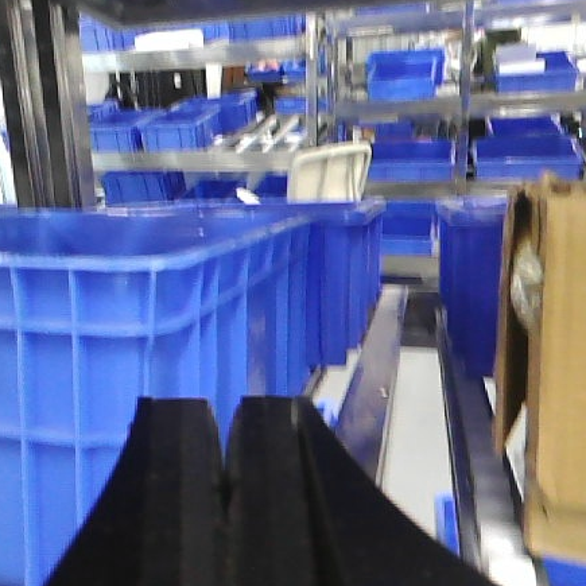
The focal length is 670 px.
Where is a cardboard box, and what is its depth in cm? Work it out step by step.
Pixel: (579, 368)
Endpoints: (574, 187), (574, 558)
Size in pixels = 558 − 187 = 371 px
Physical size ≈ 18.6 cm
Depth = focal length × physical size / size in pixels = 670 × 18.6 / 371 = 33.6 cm
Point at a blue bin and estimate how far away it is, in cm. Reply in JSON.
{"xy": [469, 220], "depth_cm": 61.9}
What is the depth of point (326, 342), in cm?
67.2
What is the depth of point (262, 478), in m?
0.10
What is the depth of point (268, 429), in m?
0.11
